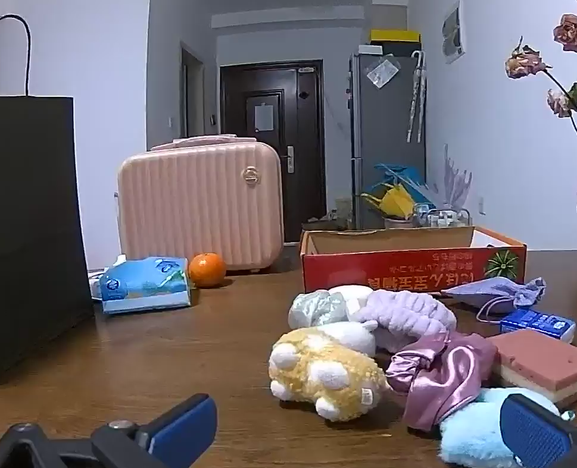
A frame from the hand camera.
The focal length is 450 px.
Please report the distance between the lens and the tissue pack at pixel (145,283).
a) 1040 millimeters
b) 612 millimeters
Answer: b
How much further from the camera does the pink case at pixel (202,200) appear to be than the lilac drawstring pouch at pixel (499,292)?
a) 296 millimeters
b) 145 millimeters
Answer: a
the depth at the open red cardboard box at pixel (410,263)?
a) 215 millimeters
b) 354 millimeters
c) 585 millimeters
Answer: c
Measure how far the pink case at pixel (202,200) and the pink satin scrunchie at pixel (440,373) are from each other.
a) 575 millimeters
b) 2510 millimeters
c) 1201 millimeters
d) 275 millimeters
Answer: a
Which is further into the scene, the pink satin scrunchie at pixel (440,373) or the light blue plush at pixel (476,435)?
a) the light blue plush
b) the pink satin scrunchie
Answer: b
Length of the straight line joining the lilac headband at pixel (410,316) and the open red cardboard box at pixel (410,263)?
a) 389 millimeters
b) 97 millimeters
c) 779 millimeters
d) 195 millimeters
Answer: d
